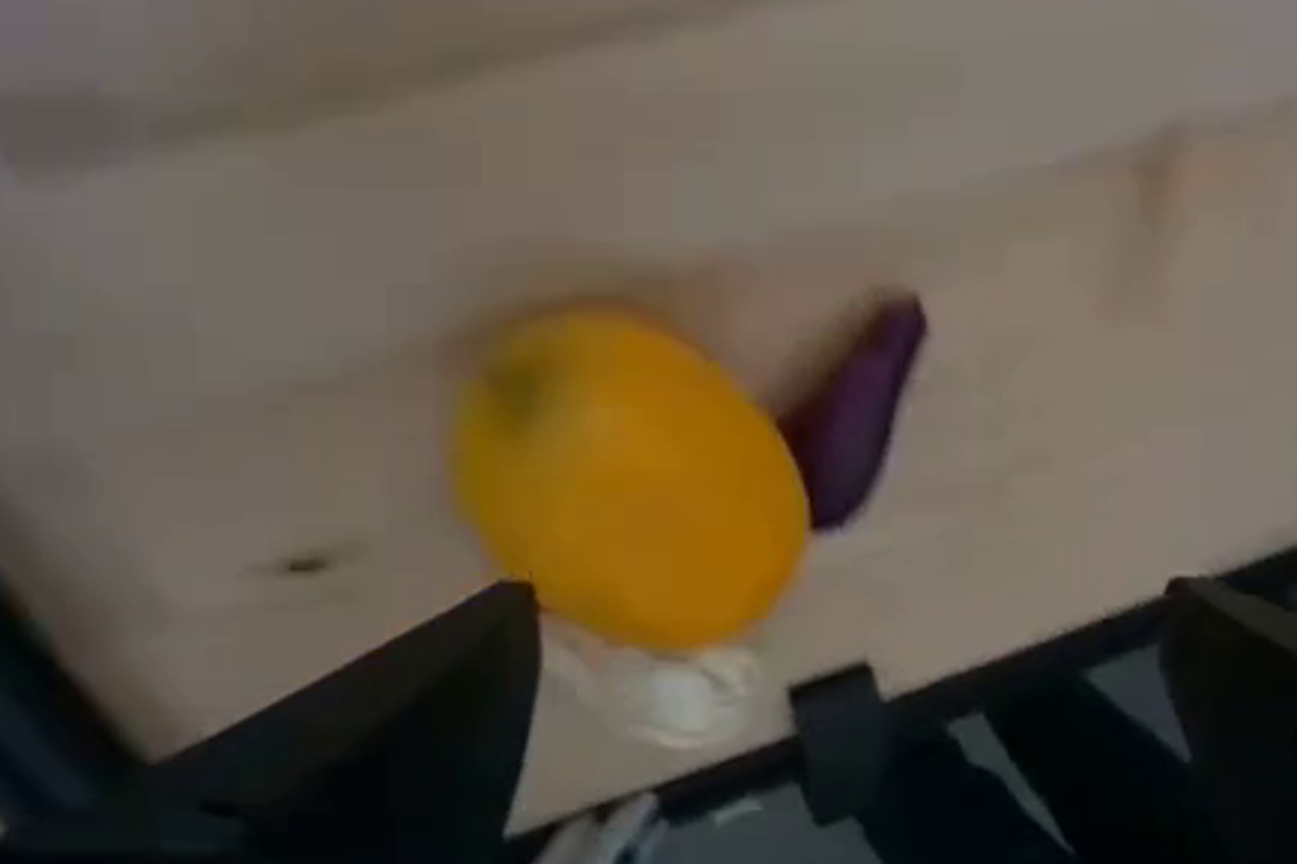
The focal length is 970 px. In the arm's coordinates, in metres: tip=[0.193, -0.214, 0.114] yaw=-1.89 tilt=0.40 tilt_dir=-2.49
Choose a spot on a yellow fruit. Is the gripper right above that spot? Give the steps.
Yellow fruit: at (632, 497)
Where the gripper would land: (638, 253)
Gap right in the image ≈ -0.015 m
Gap up in the image ≈ -0.024 m
Image right, in the arm's axes = (cos(yaw), sin(yaw)) = (cos(-1.89), sin(-1.89)) = (-0.314, -0.949)
Image up, in the arm's axes = (-sin(yaw), cos(yaw)) = (0.949, -0.314)
Move = gap right × image right + gap up × image up = -0.015 × (-0.314, -0.949) + (-0.024) × (0.949, -0.314) = (-0.018, 0.022) m
New position = tip + move = (0.193, -0.214) + (-0.018, 0.022) = (0.175, -0.192) m
Length of the move = √((-0.018)² + 0.022²) = 0.028 m
Lined up (within 0.02 m)? 0.028 ≥ 0.02, so no
